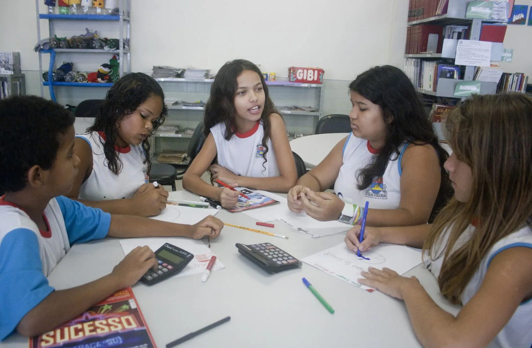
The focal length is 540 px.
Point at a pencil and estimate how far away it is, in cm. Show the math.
Position in the image: (256, 230)
Opposite edges: (223, 223), (288, 237)
Apparent size = √((288 - 223)² + (237 - 223)²) = 66 px
Real size ≈ 15.1 cm
Distance = focal length × real size / apparent size = 540 × 15.1 / 66 = 123.5 cm
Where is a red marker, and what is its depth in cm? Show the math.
Position in the image: (231, 188)
Opposite edges: (216, 179), (249, 198)
Apparent size = √((249 - 216)² + (198 - 179)²) = 38 px
Real size ≈ 11.1 cm
Distance = focal length × real size / apparent size = 540 × 11.1 / 38 = 157.7 cm
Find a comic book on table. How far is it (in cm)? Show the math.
Position in the image: (251, 201)
Opposite edges: (224, 208), (278, 200)
Apparent size = √((278 - 224)² + (208 - 200)²) = 55 px
Real size ≈ 14.5 cm
Distance = focal length × real size / apparent size = 540 × 14.5 / 55 = 142.4 cm
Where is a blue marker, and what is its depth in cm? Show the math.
Position in the image: (363, 227)
Opposite edges: (358, 256), (367, 201)
Apparent size = √((367 - 358)² + (256 - 201)²) = 56 px
Real size ≈ 11.8 cm
Distance = focal length × real size / apparent size = 540 × 11.8 / 56 = 113.8 cm
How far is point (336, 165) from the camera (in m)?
1.570
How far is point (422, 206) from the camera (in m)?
1.296
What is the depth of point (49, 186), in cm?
98.2
